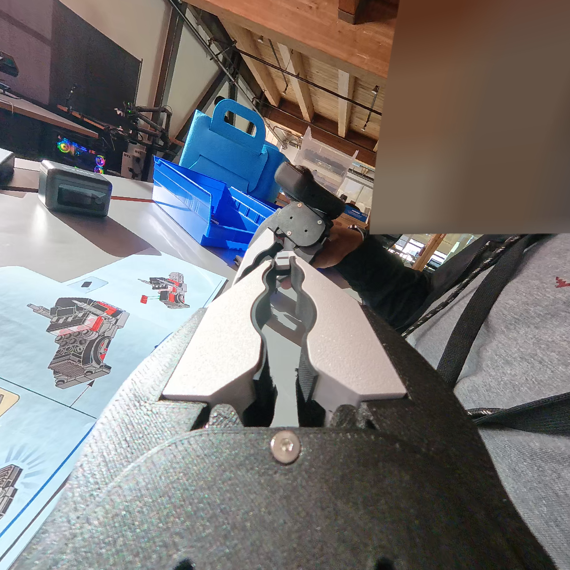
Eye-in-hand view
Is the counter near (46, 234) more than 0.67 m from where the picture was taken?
no
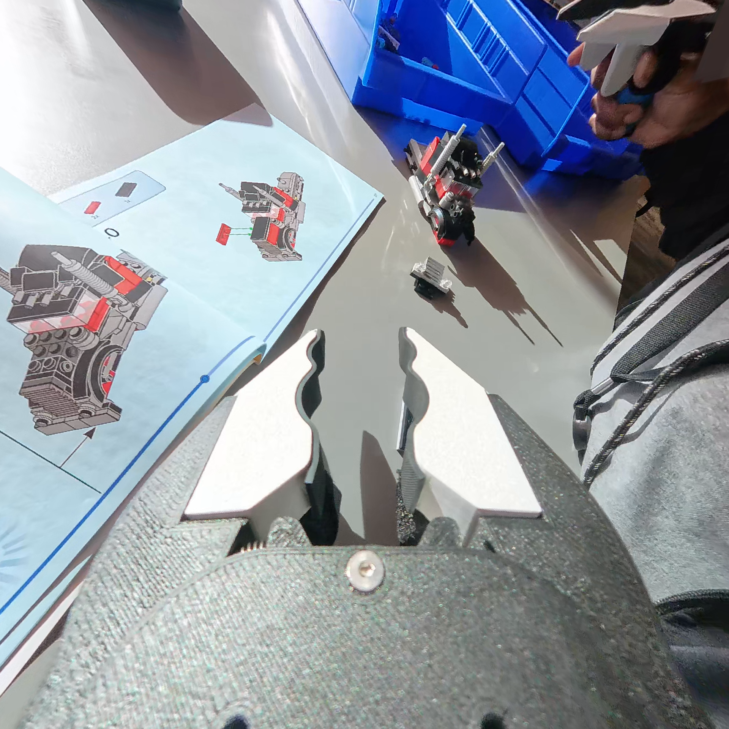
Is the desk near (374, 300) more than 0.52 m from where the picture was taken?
no
